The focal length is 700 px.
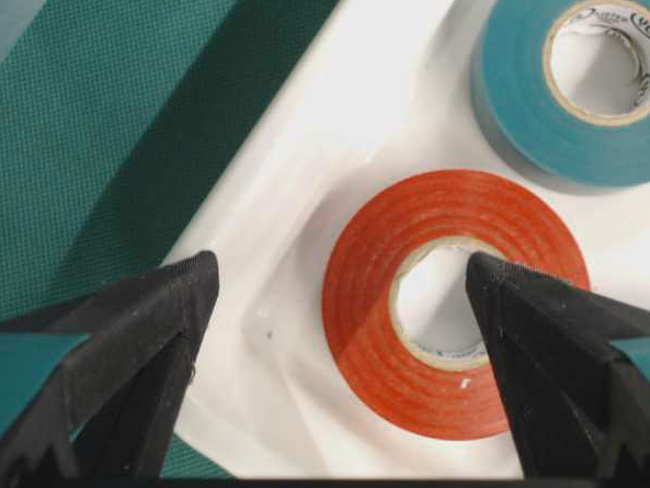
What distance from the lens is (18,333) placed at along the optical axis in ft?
0.349

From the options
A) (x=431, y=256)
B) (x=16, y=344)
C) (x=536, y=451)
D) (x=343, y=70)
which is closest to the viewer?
(x=16, y=344)

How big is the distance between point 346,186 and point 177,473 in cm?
9.9

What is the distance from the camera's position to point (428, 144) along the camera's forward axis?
21.0 cm

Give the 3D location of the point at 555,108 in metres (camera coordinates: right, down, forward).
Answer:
(0.063, -0.037, 0.191)

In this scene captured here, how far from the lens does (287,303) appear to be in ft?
0.684

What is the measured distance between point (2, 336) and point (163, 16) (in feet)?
0.438

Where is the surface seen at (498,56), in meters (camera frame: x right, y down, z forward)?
(0.048, -0.052, 0.193)

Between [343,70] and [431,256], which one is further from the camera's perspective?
[431,256]

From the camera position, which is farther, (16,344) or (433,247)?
(433,247)

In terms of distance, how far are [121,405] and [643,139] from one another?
15.1 centimetres

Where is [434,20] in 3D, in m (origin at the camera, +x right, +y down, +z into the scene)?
(0.033, -0.067, 0.210)

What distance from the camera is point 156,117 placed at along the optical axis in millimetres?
209

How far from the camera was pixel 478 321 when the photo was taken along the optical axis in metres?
0.156

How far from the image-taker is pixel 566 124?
0.627 feet

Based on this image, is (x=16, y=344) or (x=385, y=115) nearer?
(x=16, y=344)

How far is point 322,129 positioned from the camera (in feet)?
0.665

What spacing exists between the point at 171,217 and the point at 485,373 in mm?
101

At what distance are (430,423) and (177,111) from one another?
0.117 meters

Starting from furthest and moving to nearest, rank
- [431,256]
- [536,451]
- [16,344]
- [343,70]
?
1. [431,256]
2. [343,70]
3. [536,451]
4. [16,344]

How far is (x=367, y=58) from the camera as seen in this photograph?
0.654 feet

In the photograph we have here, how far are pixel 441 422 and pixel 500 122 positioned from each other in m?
0.085

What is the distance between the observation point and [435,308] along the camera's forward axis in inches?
8.23
